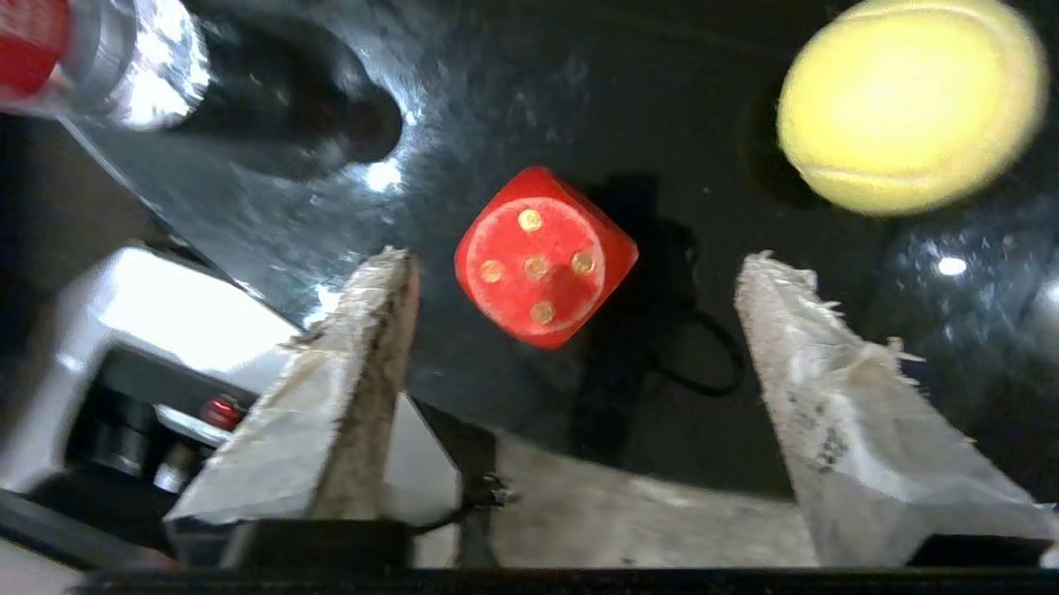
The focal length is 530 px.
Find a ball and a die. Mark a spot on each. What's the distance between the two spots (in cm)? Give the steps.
Ball: pixel (910, 103), depth ≈ 14.1 cm
Die: pixel (544, 257), depth ≈ 17.1 cm
Gap across the image ≈ 10.5 cm
Depth gap = 17.1 − 14.1 = 3.0 cm
Total distance = √(gap across the image² + depth gap²) = √(10.5² + 3.0²) = 10.9 cm
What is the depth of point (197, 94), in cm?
22.2
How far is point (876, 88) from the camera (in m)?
0.145
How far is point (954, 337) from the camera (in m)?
0.203
